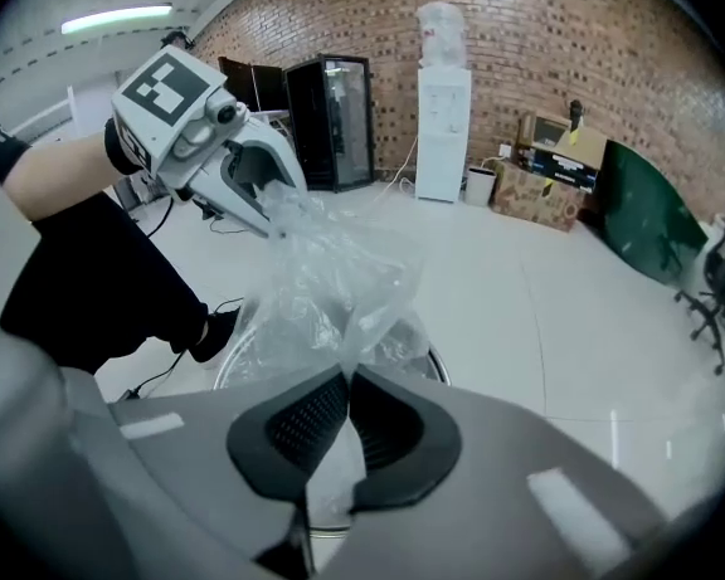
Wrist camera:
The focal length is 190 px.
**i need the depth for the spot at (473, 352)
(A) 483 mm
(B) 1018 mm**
A

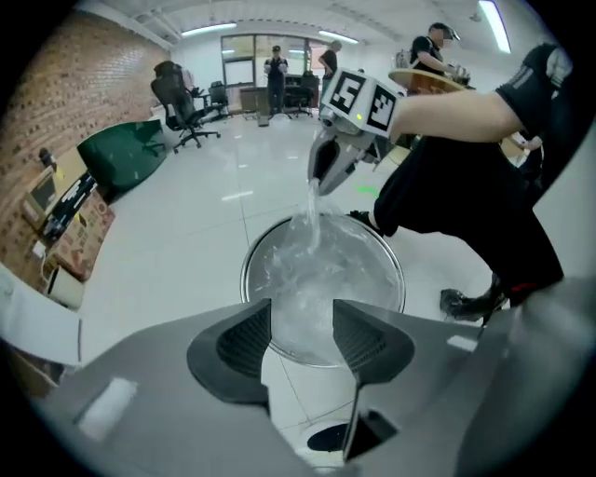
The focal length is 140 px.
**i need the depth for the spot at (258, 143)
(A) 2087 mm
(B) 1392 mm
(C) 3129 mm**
B

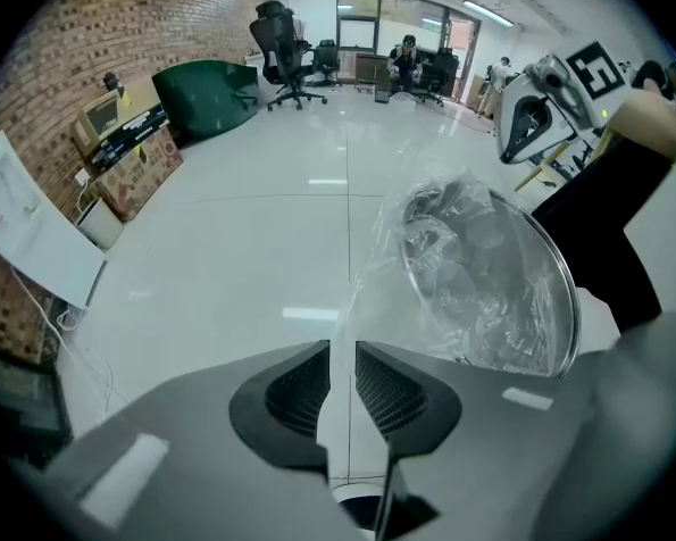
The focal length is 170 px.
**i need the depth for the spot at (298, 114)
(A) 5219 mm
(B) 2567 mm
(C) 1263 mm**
C

